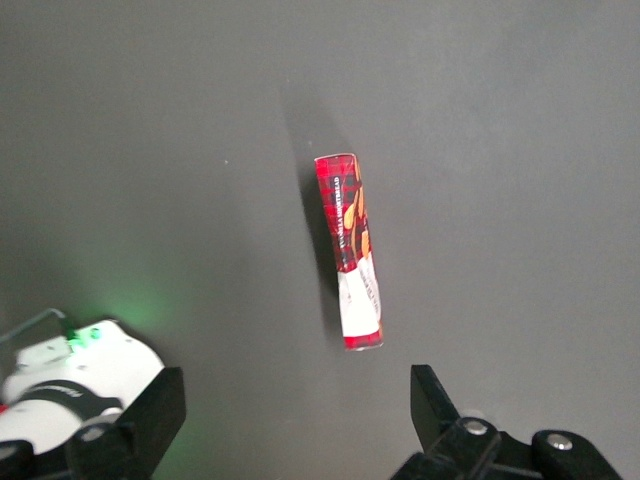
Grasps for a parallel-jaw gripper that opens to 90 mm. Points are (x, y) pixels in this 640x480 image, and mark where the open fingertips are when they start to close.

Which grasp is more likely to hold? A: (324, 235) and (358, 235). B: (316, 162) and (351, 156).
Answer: A

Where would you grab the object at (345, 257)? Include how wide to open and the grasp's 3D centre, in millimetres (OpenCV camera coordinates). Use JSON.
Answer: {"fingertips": [[326, 256], [364, 250]], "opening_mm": 43, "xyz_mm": [25, 9, 432]}

